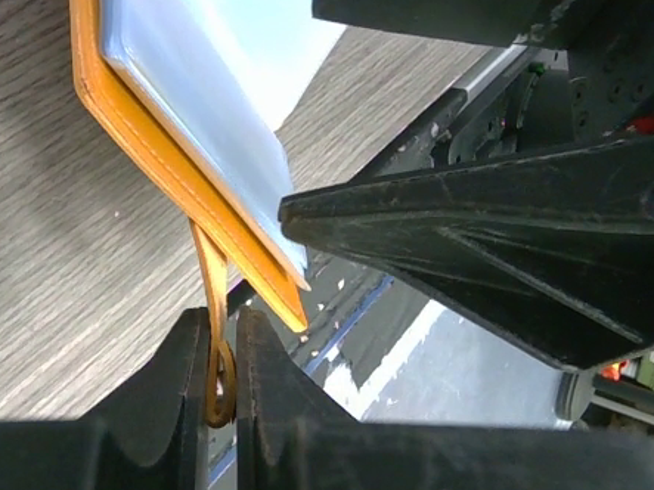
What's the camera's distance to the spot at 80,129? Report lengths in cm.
17.0 cm
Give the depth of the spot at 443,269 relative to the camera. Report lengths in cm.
15.5 cm
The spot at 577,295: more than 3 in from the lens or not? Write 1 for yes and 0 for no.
1
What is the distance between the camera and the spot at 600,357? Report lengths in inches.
6.2 in
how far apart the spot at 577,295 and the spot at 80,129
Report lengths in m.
0.131 m
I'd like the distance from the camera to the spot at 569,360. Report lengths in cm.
15.9 cm
